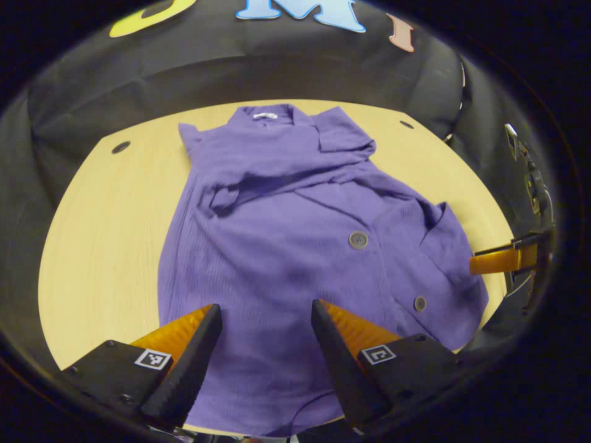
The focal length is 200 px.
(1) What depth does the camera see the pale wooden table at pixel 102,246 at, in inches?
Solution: approx. 7.2 in
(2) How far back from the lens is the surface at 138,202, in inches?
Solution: approx. 9.5 in
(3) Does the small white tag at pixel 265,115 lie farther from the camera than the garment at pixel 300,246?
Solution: yes
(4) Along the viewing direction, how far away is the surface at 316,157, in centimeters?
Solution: approx. 28.8 cm
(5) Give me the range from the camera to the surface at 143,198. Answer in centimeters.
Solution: approx. 24.7 cm
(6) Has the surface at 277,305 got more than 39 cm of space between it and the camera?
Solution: no
